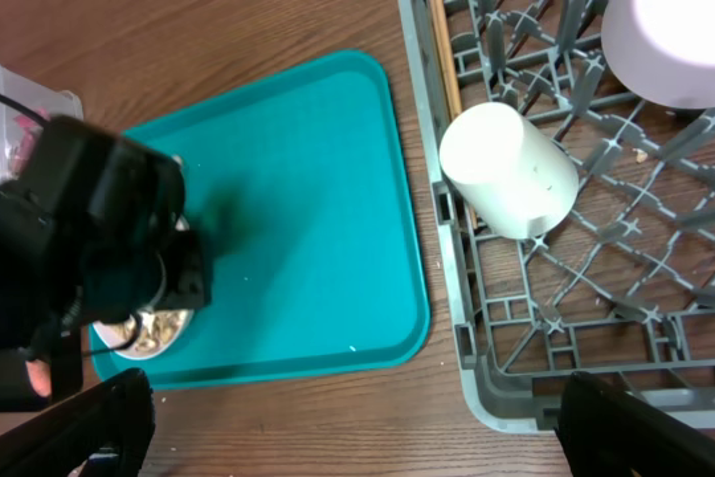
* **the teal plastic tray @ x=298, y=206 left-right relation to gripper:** left
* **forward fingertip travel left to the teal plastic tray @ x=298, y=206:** 34 centimeters
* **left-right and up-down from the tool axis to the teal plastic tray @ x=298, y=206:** left by 6 centimeters / down by 8 centimeters
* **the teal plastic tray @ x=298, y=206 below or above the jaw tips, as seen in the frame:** above
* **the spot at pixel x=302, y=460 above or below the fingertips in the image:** below
